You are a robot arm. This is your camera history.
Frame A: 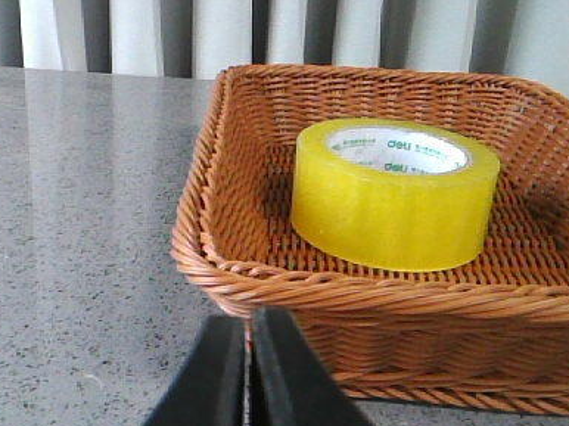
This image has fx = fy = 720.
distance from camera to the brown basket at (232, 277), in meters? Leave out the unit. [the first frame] 0.251
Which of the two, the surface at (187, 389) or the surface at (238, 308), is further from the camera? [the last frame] surface at (238, 308)
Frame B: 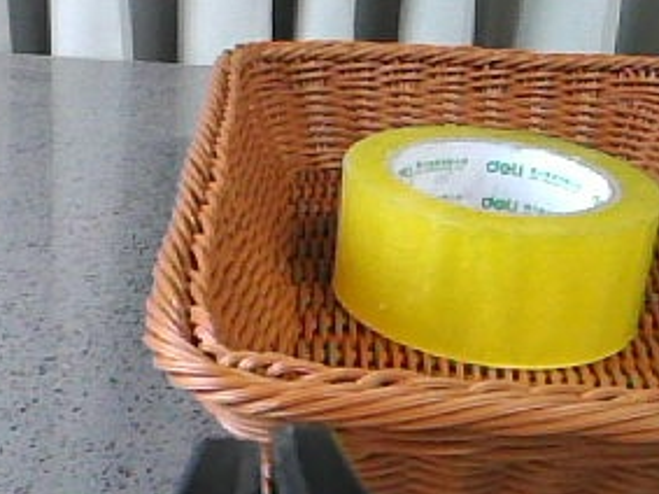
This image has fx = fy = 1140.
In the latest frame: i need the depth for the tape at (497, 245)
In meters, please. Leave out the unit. 0.356
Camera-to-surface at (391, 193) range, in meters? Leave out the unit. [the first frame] 0.357
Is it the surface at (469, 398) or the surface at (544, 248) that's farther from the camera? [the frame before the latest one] surface at (544, 248)
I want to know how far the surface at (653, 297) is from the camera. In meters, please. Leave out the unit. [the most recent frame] 0.442
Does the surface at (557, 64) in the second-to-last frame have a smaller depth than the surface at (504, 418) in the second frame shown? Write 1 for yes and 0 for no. 0
